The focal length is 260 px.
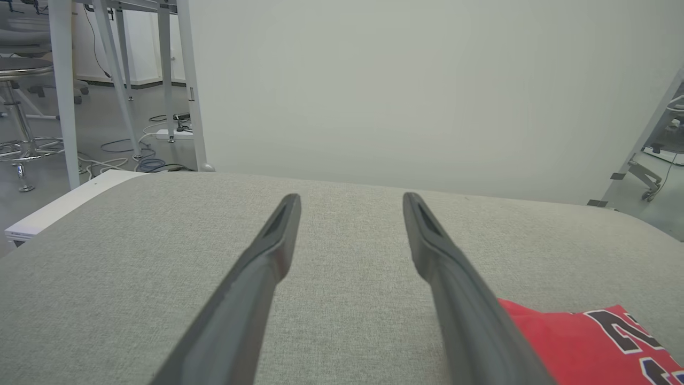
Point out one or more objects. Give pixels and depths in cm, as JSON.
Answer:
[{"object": "garment", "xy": [588, 342], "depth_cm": 20.7}]

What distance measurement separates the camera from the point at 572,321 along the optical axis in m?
0.227

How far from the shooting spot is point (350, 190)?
47.0 centimetres

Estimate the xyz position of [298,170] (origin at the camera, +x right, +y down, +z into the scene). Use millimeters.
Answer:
(-124, -36, 743)

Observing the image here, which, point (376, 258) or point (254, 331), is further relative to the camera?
point (376, 258)

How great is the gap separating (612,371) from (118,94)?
1.654 meters

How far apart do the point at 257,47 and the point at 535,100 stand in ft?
2.209

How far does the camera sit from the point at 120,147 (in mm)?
1366

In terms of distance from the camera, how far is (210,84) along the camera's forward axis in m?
0.650

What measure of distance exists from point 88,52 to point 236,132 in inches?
108.29

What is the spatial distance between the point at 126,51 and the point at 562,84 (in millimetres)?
3163

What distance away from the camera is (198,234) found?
316 mm

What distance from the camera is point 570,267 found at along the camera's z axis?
33.6cm

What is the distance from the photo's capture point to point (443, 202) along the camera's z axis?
46.2cm

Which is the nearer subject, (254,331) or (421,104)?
(254,331)

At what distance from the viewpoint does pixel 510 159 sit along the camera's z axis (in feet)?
2.268

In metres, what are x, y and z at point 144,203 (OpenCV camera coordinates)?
(-0.286, 0.030, 0.370)

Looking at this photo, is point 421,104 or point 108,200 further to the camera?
point 421,104
